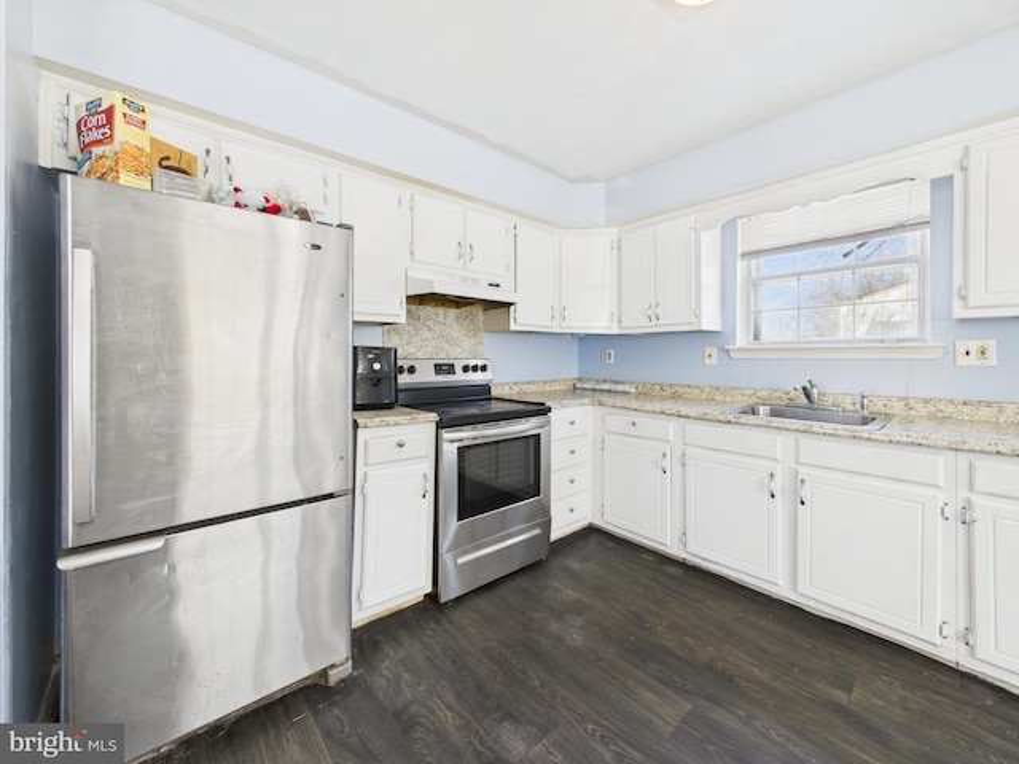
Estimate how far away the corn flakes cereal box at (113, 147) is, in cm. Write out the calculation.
Edges: (115, 92), (115, 183)
Actual size ≈ 28.6 cm
Size in the image = 183 - 92 = 91 px
Focal length ≈ 440 px
Distance = focal length × actual size / size in the image = 440 × 28.6 / 91 = 138.3 cm
